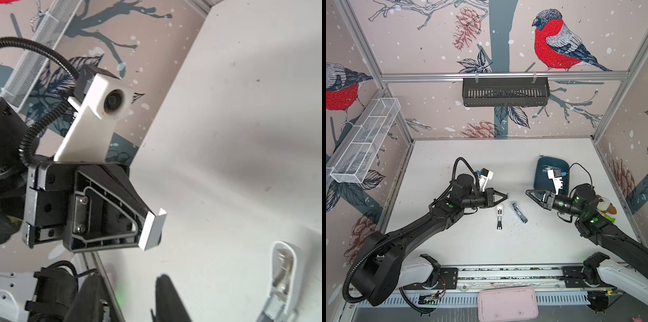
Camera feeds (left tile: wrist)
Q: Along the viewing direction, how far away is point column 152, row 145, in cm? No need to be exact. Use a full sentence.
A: Point column 152, row 145 sits 69 cm from the camera.
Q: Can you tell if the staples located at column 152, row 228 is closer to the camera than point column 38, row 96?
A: Yes.
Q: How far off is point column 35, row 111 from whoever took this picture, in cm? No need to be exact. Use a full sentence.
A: The camera is separated from point column 35, row 111 by 67 cm.
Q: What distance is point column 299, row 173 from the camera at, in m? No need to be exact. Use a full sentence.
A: The camera sees point column 299, row 173 at a depth of 0.34 m.
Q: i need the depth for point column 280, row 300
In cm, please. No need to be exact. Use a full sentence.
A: The estimated depth of point column 280, row 300 from the camera is 29 cm.
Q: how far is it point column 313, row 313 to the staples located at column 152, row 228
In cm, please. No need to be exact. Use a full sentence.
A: The real-world distance between point column 313, row 313 and the staples located at column 152, row 228 is approximately 19 cm.
